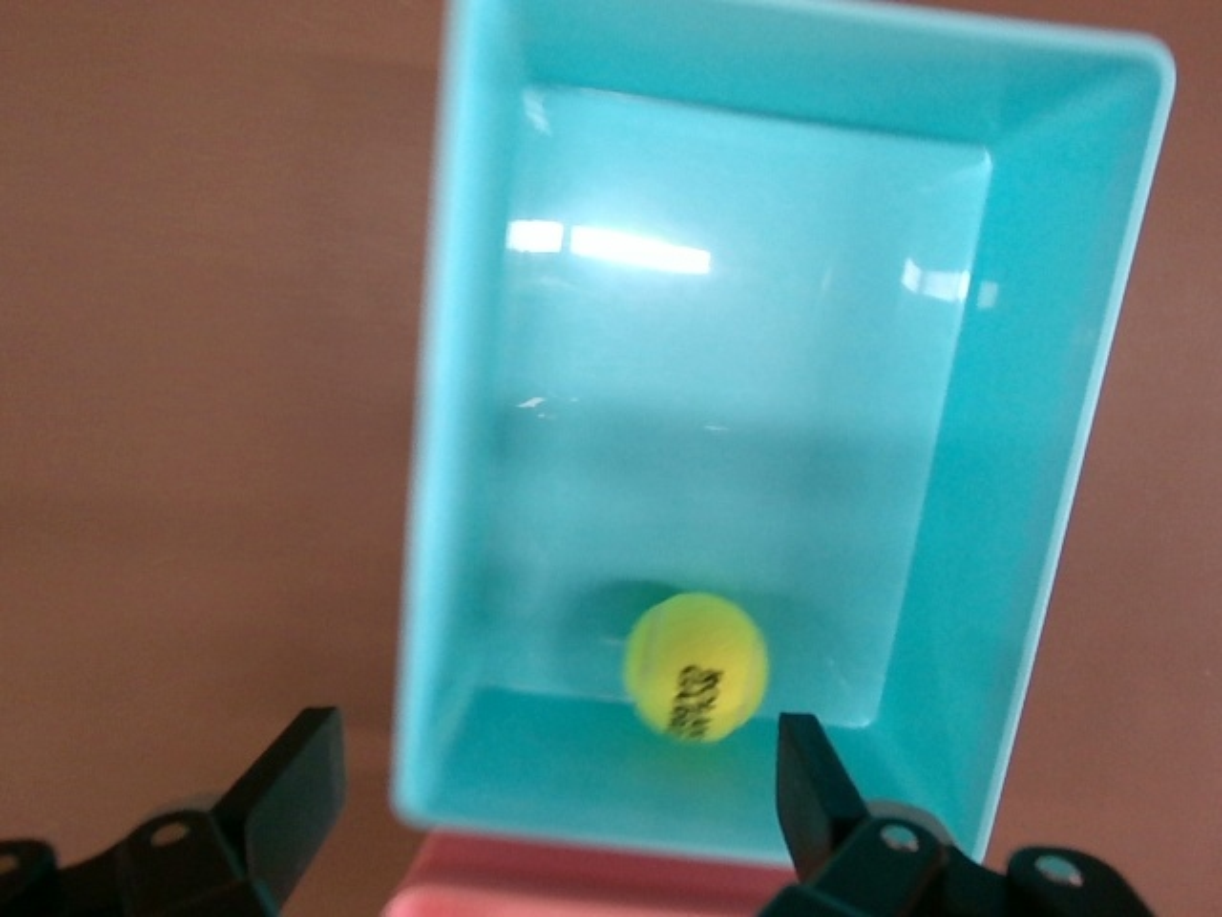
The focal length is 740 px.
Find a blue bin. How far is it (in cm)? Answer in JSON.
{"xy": [778, 268], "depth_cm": 35.2}
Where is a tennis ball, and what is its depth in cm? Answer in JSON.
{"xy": [697, 654], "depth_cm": 32.7}
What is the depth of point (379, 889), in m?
0.413
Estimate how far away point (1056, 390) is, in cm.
28.4
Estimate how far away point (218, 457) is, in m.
0.368
